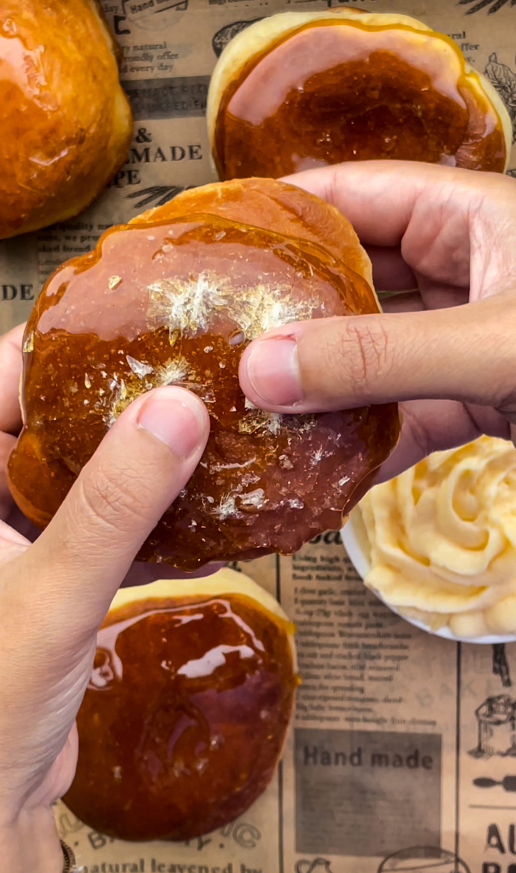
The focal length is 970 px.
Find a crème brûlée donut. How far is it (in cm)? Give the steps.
Location: (197, 347)
Edge pixels: (184, 569), (218, 184)
Apparent span = √((218 - 184)² + (569 - 184)²) = 386 px
Physical span ≈ 9.0 cm
Depth = focal length × physical span / apparent span = 970 × 9.0 / 386 = 22.6 cm
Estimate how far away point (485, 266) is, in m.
0.263
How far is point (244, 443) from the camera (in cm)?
22.2
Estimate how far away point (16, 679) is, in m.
0.222
